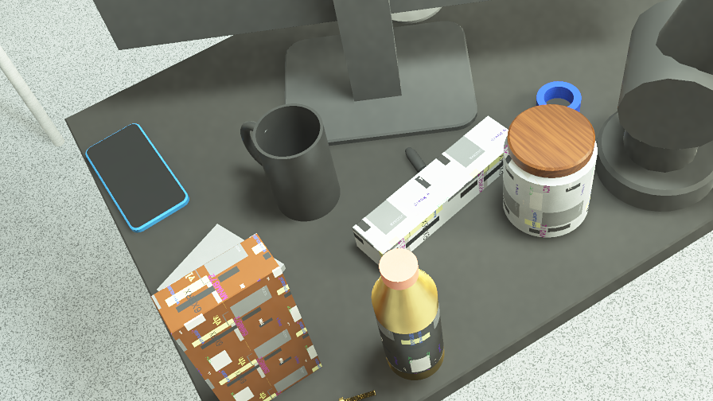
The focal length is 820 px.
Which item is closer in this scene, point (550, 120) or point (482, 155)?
point (550, 120)

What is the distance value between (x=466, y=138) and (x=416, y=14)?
238 mm

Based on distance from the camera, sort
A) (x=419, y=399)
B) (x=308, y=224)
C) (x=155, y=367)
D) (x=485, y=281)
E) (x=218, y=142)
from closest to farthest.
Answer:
(x=419, y=399)
(x=485, y=281)
(x=308, y=224)
(x=218, y=142)
(x=155, y=367)

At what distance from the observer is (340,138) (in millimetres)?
914

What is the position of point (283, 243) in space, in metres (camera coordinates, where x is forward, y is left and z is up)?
(0.856, 0.076, -0.045)

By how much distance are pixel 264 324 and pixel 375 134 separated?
318 millimetres

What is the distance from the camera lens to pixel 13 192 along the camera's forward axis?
198.5cm

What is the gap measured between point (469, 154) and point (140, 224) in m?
0.361

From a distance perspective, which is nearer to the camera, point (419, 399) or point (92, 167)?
point (419, 399)

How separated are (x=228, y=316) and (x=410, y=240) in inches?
9.63

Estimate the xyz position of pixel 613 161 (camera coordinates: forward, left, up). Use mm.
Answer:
(815, -256, 39)

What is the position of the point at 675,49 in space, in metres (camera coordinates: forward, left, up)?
(0.685, -0.267, 0.126)

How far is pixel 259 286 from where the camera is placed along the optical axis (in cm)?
62.1

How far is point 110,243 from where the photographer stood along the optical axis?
6.088ft

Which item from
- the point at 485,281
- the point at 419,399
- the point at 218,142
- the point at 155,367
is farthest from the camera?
the point at 155,367

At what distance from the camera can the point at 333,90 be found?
3.142 feet

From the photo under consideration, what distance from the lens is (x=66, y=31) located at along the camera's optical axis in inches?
90.69

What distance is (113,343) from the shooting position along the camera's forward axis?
5.594 ft

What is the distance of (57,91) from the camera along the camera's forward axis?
216.6cm

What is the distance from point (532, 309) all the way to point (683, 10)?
29.6 cm

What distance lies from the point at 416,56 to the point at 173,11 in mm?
287

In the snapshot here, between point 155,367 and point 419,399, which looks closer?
point 419,399

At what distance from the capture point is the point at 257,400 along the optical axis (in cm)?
74.3
